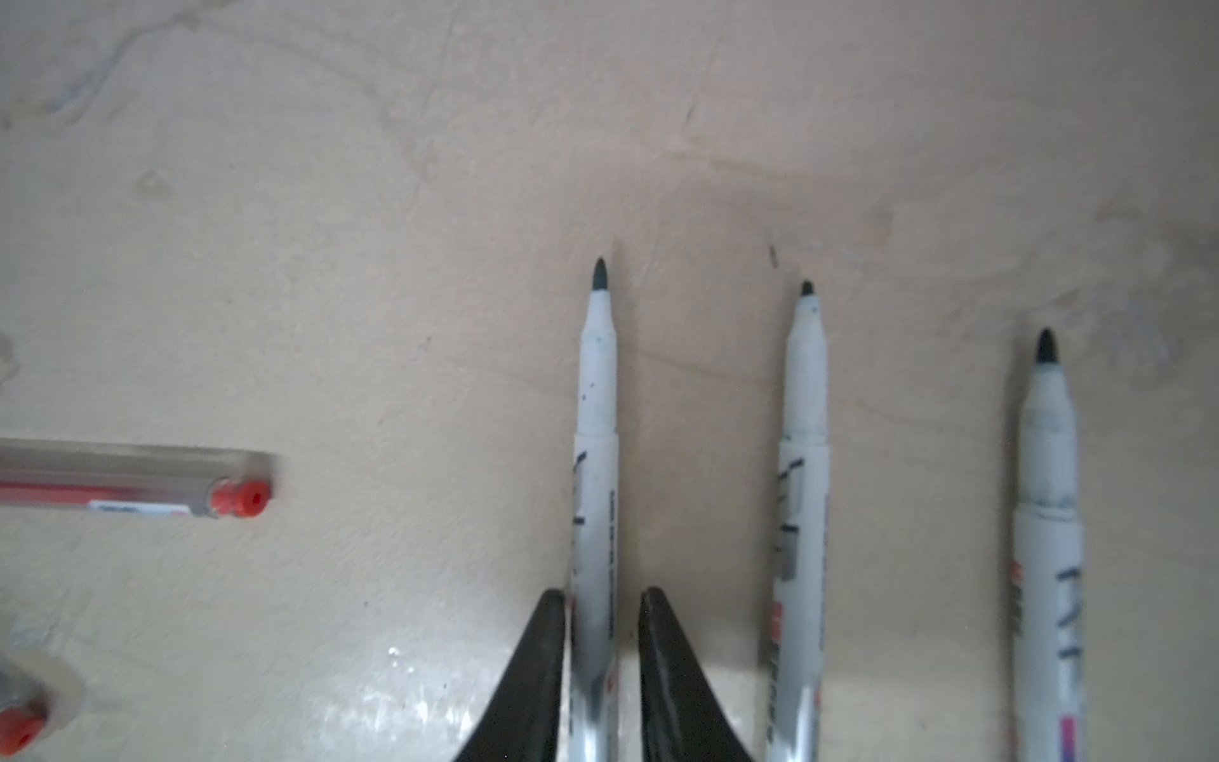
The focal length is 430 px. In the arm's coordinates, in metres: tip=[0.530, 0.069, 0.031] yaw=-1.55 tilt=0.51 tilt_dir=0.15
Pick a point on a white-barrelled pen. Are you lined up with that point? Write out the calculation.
White-barrelled pen: at (1047, 535)
Spot straight below the gripper: (604, 622)
Gap right in the picture ≈ 0.091 m
Gap up in the picture ≈ 0.021 m
Picture right, in the arm's axes = (cos(yaw), sin(yaw)) = (cos(-1.55), sin(-1.55)) = (0.021, -1.000)
Picture up, in the arm's axes = (-sin(yaw), cos(yaw)) = (1.000, 0.021)
Move = gap right × picture right + gap up × picture up = 0.091 × (0.021, -1.000) + 0.021 × (1.000, 0.021) = (0.023, -0.091) m
Target = tip + move = (0.530, 0.069) + (0.023, -0.091) = (0.553, -0.022) m
Length of the move = √(0.023² + (-0.091)²) = 0.094 m
Lined up (within 0.02 m)? 0.094 ≥ 0.02, so no
